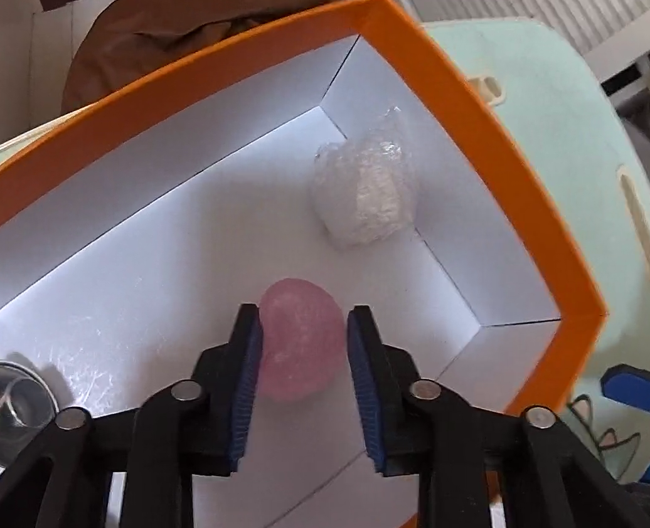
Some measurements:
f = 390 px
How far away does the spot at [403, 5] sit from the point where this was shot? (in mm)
741 mm
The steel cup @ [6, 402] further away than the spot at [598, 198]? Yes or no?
no
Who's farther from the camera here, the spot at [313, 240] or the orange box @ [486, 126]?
the spot at [313, 240]
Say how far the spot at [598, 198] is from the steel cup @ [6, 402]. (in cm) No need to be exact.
33 cm
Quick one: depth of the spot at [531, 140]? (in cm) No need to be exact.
20 cm
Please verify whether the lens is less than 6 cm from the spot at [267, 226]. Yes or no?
no
